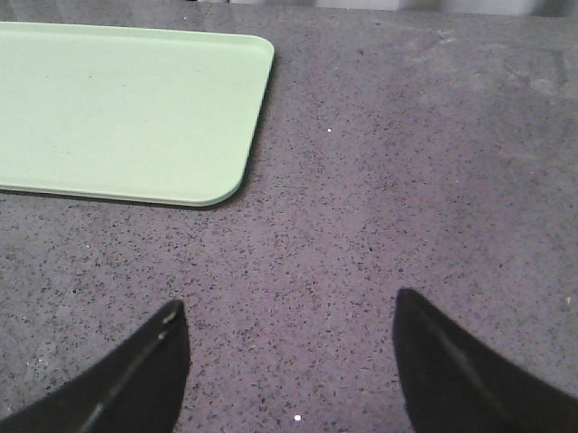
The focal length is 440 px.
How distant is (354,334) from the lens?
0.290 meters

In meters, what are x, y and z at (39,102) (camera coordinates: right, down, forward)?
(-0.251, -0.105, 0.455)

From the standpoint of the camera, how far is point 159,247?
0.338 meters

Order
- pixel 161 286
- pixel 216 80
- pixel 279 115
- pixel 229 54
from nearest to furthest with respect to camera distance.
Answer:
pixel 161 286 → pixel 279 115 → pixel 216 80 → pixel 229 54

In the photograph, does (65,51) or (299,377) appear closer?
(299,377)

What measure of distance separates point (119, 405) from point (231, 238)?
27.4cm

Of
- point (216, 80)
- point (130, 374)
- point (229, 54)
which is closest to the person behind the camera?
point (130, 374)

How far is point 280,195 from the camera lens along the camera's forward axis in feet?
1.227

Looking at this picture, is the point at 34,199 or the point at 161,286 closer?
the point at 161,286

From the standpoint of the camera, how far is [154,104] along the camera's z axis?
456 mm

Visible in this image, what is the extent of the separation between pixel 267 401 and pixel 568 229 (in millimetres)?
263

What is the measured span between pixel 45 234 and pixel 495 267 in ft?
1.113

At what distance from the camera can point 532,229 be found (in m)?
0.348

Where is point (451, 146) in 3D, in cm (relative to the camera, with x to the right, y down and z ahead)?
(15.3, -5.5, 41.4)

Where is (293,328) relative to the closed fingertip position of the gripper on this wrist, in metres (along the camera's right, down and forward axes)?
(0.001, 0.049, 0.177)

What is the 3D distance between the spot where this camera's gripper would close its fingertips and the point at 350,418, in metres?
0.170

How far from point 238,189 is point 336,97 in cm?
16.2

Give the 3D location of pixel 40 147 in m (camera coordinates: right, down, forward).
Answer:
(-0.225, -0.054, 0.411)

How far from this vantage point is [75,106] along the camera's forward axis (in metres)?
0.452

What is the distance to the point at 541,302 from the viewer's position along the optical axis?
1.004ft

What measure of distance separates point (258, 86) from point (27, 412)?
0.440 m

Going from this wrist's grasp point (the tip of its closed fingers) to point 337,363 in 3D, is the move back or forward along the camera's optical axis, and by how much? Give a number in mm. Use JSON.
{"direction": "forward", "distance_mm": 161}

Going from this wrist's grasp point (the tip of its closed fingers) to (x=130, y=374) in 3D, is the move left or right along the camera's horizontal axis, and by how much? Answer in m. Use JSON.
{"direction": "left", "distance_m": 0.030}

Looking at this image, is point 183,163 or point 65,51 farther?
point 65,51

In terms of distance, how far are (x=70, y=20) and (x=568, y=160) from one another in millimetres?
595

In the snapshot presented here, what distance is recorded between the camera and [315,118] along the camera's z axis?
1.455 ft

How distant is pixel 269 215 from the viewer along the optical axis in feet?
1.180
